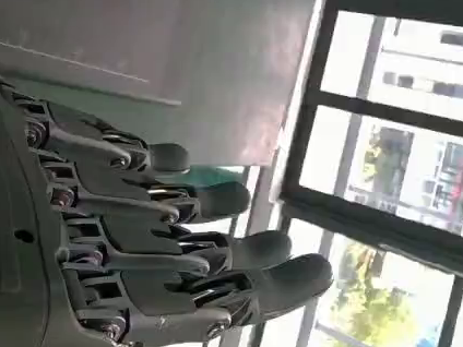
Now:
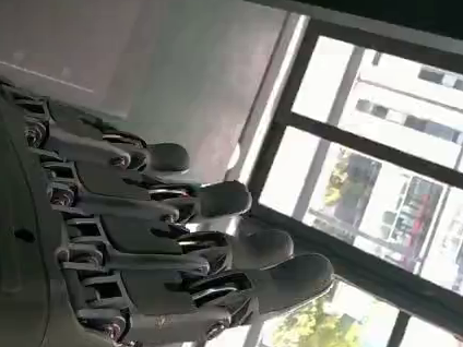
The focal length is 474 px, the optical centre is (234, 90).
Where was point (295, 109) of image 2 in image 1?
[323, 88]
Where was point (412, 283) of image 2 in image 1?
[462, 246]
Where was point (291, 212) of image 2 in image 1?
[331, 190]
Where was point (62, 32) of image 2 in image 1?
[113, 23]
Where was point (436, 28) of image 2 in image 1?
out of view
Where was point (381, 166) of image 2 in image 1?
[414, 136]
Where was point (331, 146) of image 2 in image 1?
[363, 122]
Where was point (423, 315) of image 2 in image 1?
out of view
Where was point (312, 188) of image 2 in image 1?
[349, 165]
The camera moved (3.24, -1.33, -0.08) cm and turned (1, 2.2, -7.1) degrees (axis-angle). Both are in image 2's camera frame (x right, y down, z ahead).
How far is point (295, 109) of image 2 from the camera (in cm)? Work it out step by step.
Match in image 1: (323, 88)
Lens distortion: small
Without the rotation = (323, 88) rotated by (-1, -2.2, 7.1) degrees = (303, 106)
Parallax in x = 303 - 295 = 8 px, too small to triangulate
Estimated depth: about 262.1 cm
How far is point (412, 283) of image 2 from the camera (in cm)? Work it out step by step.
Match in image 1: (462, 246)
Lens distortion: small
Without the rotation = (462, 246) rotated by (-1, -2.2, 7.1) degrees = (420, 278)
Parallax in x = 420 - 412 = 8 px, too small to triangulate
Estimated depth: about 216.9 cm
